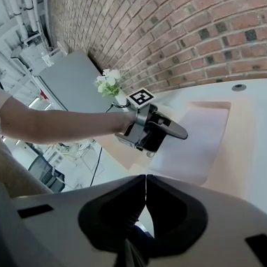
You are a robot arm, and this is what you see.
Input: From the viewpoint of this shot, is the spot at pixel <57, 172> under 0.86 m away?
Output: no
Input: The spot at pixel <52, 77> and the spot at pixel <196, 54>: which of them is farther from the lens? Tell me briefly.
Output: The more distant is the spot at pixel <52, 77>.
Input: Which sits in front relative to the camera, the spot at pixel <92, 151> or the spot at pixel <54, 162>? Tell me briefly.
Output: The nearer one is the spot at pixel <92, 151>.
Input: how far away is the spot at pixel <106, 119> from the camera in this shot
Report lengths in metres. Tell me briefly.
Output: Its depth is about 0.27 m.
